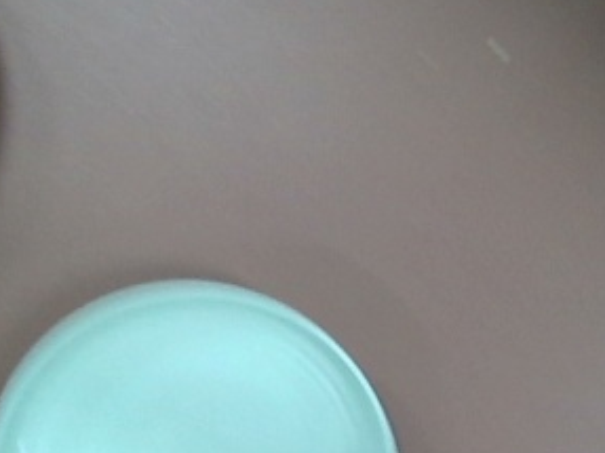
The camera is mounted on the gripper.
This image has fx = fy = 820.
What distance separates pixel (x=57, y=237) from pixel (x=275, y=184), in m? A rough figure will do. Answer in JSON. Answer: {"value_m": 0.11}
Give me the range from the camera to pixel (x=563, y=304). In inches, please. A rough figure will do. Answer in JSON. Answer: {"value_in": 16}
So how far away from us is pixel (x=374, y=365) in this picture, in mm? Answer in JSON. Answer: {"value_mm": 413}
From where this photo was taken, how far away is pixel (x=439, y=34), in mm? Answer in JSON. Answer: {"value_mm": 415}
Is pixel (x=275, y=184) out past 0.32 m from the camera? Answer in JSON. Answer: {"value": true}
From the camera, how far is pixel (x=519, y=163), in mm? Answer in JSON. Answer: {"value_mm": 416}
